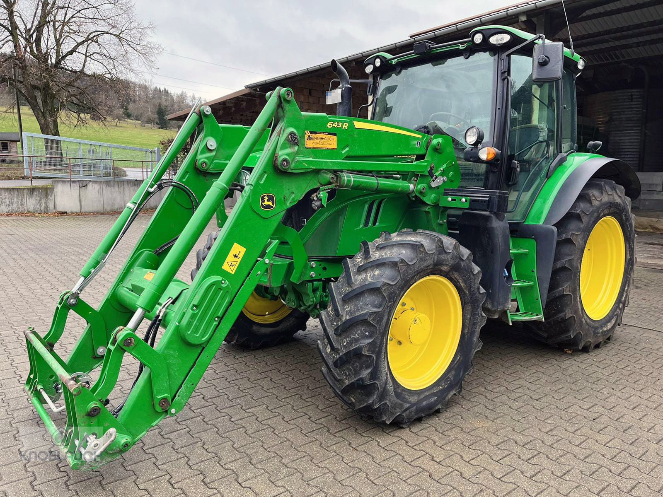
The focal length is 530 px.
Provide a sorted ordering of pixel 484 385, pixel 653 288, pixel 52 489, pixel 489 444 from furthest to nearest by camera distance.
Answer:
pixel 653 288
pixel 484 385
pixel 489 444
pixel 52 489

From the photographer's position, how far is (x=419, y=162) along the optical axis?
3.48 meters

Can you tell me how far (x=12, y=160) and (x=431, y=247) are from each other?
27328 mm

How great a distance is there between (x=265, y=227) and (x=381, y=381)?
3.53ft

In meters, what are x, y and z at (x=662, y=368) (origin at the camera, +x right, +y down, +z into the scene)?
(2.60, 0.94, 4.12)

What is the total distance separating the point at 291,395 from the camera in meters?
3.60

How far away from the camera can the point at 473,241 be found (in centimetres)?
380

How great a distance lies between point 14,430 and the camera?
10.1 ft

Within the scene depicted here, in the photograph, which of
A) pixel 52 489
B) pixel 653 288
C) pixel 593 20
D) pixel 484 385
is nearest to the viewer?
pixel 52 489

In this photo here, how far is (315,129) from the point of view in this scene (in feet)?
9.77

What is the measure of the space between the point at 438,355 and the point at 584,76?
14.3 metres

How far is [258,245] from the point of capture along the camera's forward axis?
2.76 metres

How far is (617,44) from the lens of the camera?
12.6m

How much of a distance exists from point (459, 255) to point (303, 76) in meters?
10.4

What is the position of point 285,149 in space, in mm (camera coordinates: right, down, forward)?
(-246, -532, 2824)

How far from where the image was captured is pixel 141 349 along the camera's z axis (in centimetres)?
244

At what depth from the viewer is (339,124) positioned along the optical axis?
3.07 metres

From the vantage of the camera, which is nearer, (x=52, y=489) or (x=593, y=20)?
(x=52, y=489)

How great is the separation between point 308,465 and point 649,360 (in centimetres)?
314

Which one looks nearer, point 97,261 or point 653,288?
point 97,261

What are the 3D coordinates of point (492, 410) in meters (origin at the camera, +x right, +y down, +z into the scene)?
(1.04, 1.05, 3.40)

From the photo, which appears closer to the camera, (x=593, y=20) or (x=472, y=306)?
(x=472, y=306)

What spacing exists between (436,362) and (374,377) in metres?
0.66
